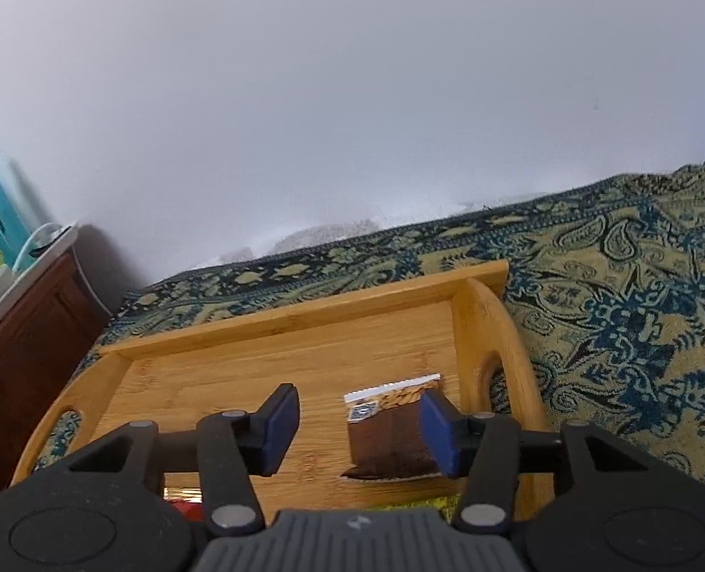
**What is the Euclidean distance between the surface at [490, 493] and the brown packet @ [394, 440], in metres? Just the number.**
0.138

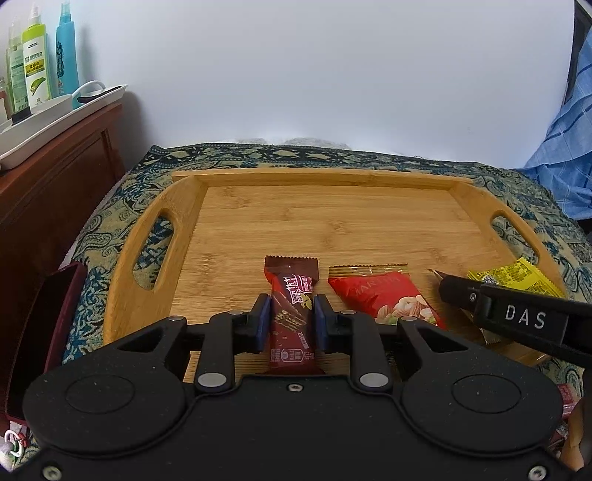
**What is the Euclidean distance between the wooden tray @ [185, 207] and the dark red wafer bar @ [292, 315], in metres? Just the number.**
0.160

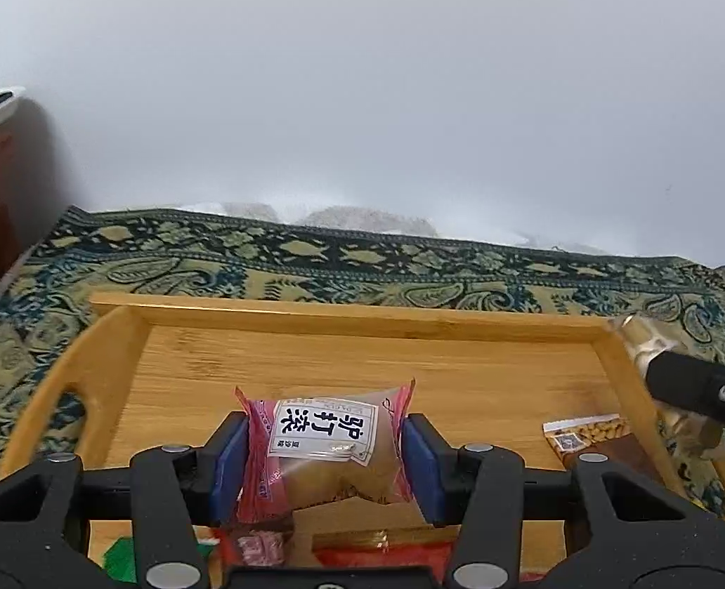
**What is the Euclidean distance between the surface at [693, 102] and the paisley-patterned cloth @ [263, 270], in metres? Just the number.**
0.474

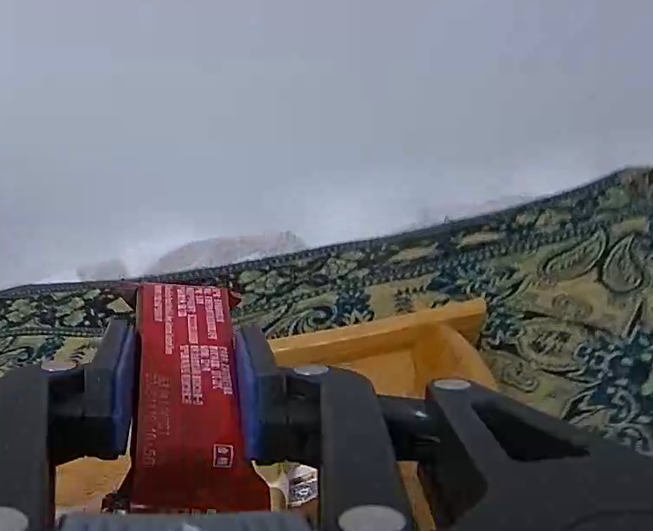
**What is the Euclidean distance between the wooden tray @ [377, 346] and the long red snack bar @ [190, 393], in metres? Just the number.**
0.241

